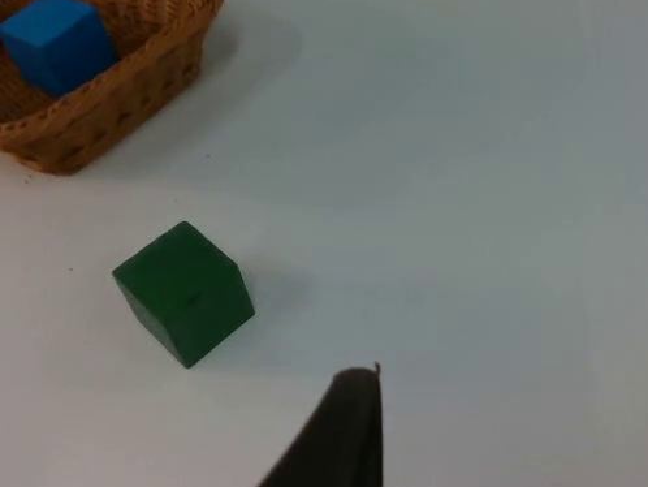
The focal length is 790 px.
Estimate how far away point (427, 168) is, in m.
0.532
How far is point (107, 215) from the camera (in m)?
0.516
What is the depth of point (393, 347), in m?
0.445
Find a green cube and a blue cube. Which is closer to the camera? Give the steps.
Green cube: pixel (184, 288), depth ≈ 41.6 cm
Blue cube: pixel (59, 46), depth ≈ 54.1 cm
Compare the depths: 41.6 < 54.1
Closer: green cube
